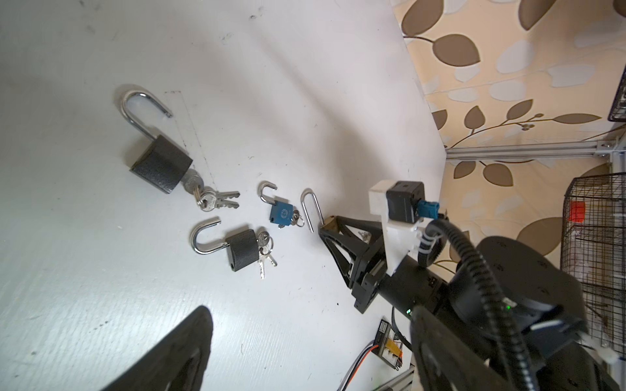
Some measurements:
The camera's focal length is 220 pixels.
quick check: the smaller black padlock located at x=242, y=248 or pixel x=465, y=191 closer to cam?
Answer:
The nearer one is the smaller black padlock located at x=242, y=248.
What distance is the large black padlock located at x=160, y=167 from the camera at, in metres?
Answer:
It's roughly 0.161 m from the lens.
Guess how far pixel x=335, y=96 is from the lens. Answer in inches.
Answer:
Approximately 12.7 in.
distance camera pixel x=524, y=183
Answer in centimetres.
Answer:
71.1 cm or so.
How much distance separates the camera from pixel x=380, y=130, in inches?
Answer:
Approximately 17.0 in.
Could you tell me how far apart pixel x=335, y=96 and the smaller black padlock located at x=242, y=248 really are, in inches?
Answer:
Estimated: 9.4 in.
